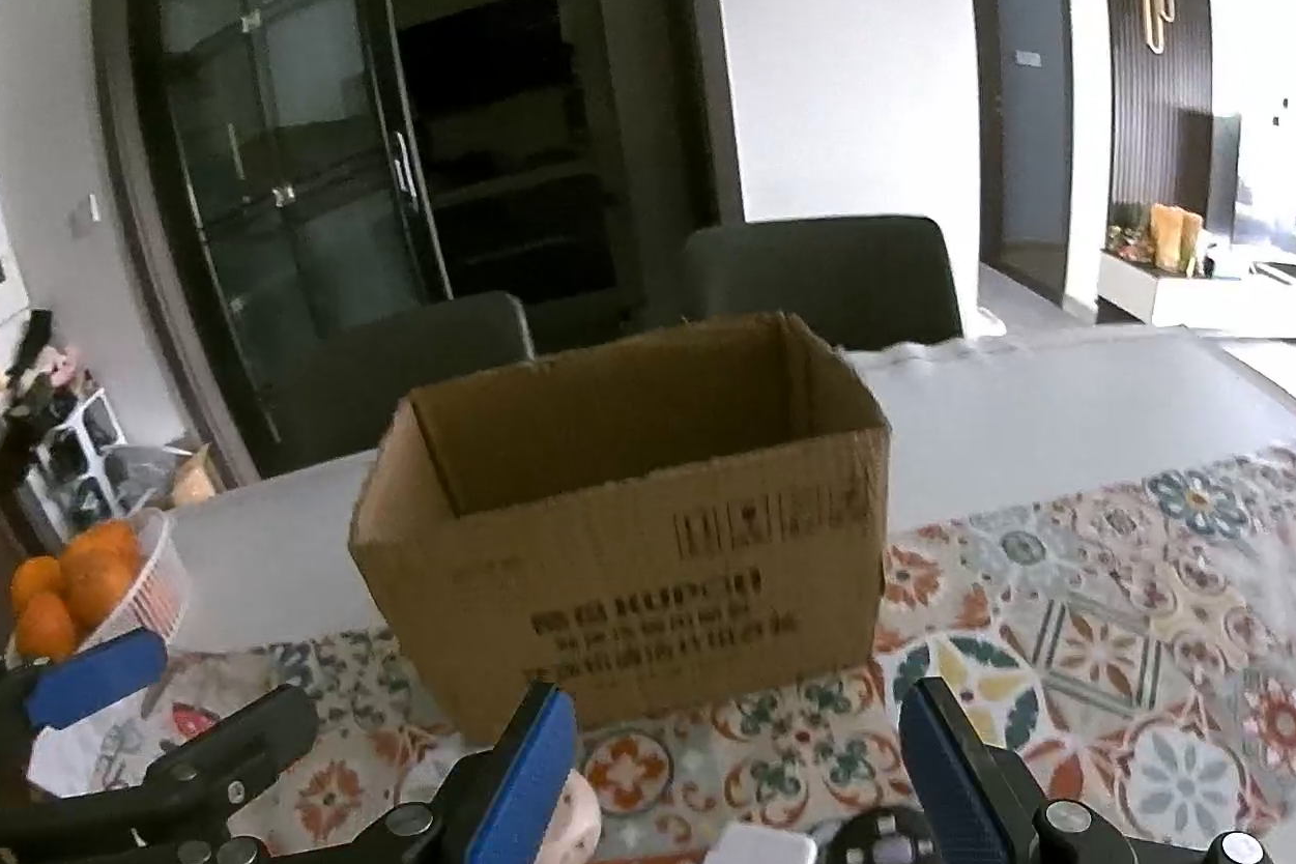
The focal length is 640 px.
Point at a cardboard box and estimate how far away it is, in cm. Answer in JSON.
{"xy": [653, 521], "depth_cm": 25.1}
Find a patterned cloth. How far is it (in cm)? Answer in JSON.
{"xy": [1188, 648], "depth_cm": 31.2}
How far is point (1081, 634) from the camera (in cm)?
33.6
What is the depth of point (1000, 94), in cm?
278.9
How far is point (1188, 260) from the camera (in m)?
1.91
